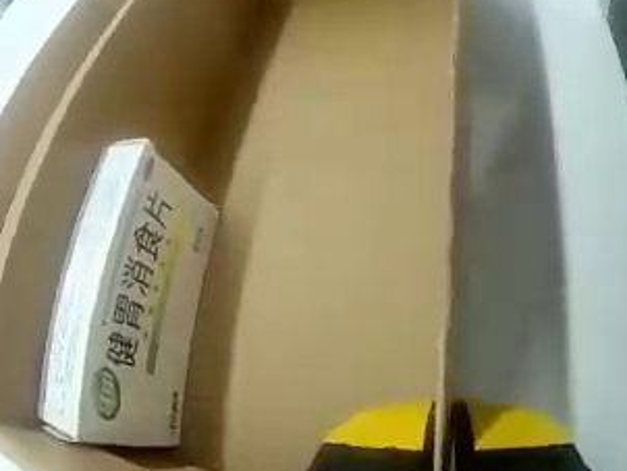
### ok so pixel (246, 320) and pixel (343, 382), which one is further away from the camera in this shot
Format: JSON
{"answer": "pixel (246, 320)"}

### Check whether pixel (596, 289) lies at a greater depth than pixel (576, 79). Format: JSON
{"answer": false}

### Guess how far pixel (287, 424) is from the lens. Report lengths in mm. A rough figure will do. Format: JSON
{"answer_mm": 171}

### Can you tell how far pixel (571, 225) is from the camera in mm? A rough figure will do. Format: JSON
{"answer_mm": 153}

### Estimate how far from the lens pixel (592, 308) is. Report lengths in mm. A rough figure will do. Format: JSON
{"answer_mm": 138}

